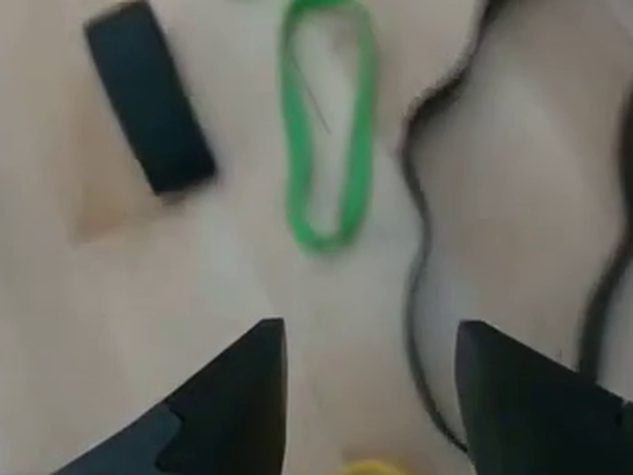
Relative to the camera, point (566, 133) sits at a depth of 0.17 m.
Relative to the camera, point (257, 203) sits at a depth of 0.18 m.
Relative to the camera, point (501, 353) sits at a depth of 0.09 m.
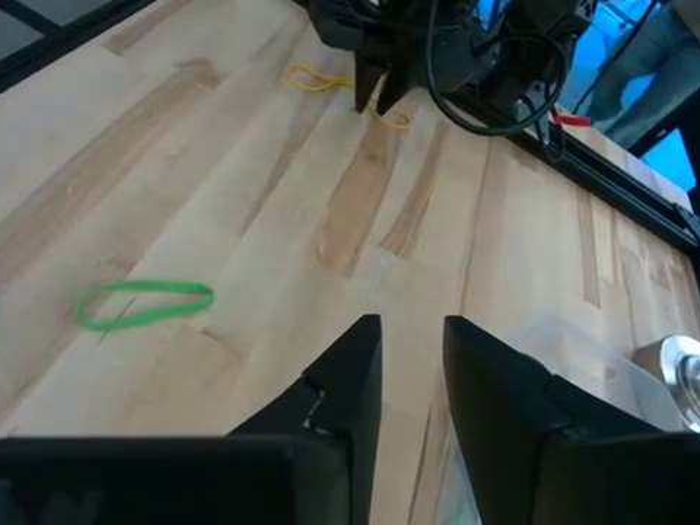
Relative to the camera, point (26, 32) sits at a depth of 0.37 m.
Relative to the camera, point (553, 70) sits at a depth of 0.52 m.
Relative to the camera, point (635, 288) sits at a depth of 0.54 m.
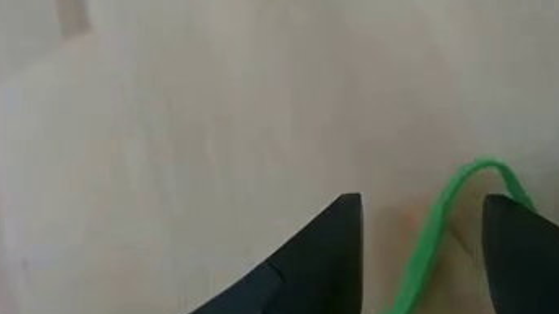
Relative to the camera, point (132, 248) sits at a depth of 0.15 m.
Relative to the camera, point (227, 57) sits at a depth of 0.14 m.
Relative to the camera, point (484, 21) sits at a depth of 0.11 m.
